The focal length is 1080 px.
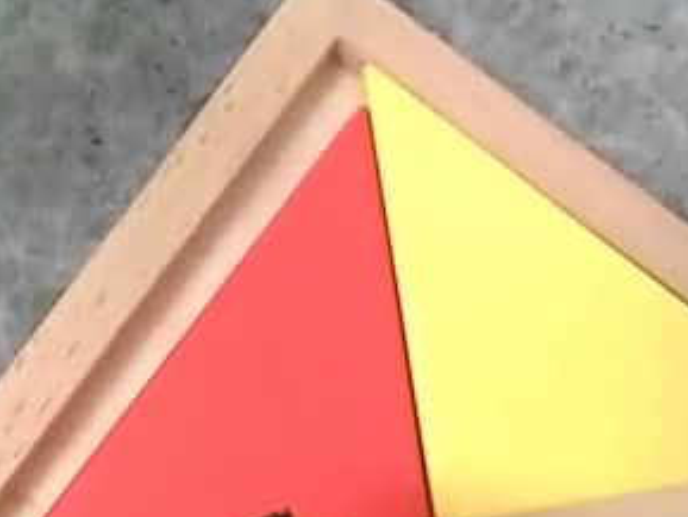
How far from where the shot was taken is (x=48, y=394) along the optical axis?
0.15 meters

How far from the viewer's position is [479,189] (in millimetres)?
163

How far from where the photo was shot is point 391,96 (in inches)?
6.46

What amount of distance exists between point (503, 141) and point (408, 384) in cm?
4.0

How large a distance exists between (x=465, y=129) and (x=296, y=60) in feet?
0.09

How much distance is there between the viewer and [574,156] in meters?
0.17

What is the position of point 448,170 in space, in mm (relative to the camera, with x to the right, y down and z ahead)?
(16, -13, 162)

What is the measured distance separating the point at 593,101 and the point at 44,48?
0.09 meters

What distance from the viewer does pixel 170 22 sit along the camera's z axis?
0.17 meters

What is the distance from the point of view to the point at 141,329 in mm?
159

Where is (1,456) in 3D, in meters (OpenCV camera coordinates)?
(-0.048, 0.028, 0.150)

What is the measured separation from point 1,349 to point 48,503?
0.02 metres

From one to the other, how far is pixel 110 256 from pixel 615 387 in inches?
3.02

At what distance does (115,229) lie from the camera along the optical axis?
0.16 meters

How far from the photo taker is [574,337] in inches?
6.31

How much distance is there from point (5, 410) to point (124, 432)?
0.02m

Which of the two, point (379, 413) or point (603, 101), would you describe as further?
point (603, 101)

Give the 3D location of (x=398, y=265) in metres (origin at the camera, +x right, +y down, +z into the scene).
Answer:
(0.008, 0.001, 0.158)

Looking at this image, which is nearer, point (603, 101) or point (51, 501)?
point (51, 501)

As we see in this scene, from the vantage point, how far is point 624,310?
162mm
